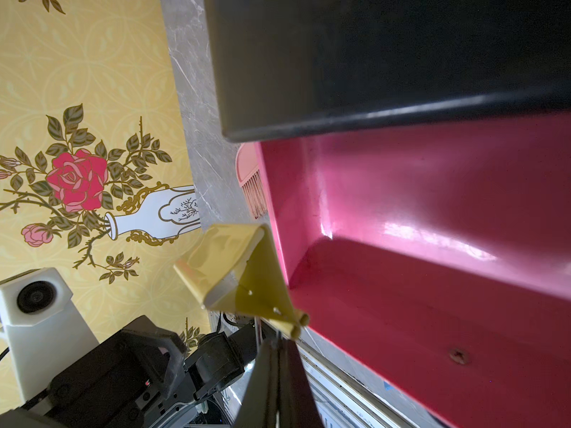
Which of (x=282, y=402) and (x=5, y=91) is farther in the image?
(x=5, y=91)

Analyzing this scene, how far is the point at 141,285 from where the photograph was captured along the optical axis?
0.644 m

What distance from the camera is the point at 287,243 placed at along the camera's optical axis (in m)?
0.142

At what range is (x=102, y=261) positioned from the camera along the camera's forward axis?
0.574 meters

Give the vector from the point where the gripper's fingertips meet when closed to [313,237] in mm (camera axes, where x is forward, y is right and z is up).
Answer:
(59, 22, 37)

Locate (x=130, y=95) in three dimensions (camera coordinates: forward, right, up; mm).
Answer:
(562, -376, 267)

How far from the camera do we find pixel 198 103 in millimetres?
499

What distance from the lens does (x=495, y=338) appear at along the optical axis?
0.329 feet

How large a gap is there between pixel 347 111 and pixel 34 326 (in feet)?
0.805

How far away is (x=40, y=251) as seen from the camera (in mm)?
495

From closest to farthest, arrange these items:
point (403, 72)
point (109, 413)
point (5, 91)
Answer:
point (403, 72) → point (109, 413) → point (5, 91)

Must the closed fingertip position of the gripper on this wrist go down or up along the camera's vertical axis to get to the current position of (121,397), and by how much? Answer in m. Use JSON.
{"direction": "down", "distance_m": 0.088}

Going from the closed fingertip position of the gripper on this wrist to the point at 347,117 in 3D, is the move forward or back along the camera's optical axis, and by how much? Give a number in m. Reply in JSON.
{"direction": "back", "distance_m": 0.033}

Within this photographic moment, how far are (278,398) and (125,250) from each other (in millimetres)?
680

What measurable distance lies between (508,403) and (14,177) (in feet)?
2.395

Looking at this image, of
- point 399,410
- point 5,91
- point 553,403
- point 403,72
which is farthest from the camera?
point 5,91

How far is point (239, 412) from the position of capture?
0.198ft

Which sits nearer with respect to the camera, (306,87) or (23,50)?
(306,87)

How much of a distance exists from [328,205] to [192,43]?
0.490 meters

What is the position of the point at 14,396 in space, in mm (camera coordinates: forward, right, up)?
(503, -605, -377)

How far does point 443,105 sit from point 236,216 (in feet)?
1.532

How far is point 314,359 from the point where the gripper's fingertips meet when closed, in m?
0.364

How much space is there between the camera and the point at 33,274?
0.171 meters

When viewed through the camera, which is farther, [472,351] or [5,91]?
[5,91]

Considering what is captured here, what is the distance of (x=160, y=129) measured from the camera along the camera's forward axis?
2.024 ft

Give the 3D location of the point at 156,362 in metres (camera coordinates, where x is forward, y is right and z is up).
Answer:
(0.191, -0.106, -0.113)

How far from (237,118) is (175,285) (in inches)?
28.67
